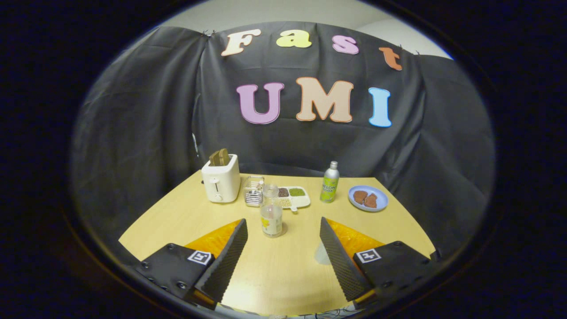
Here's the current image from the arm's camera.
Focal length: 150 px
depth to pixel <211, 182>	46.3 centimeters
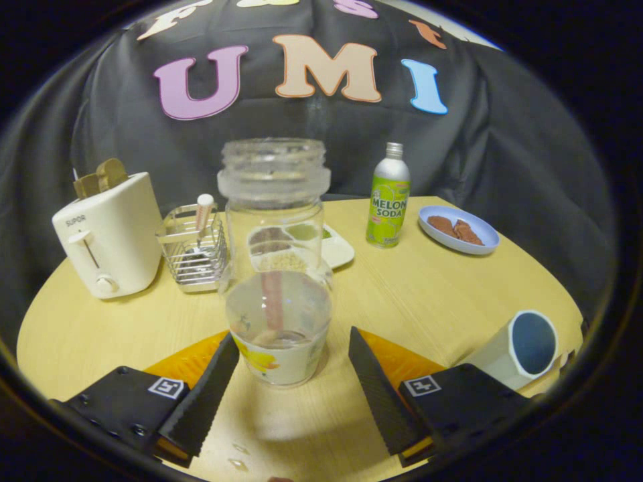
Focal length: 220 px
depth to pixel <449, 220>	46.0 centimeters
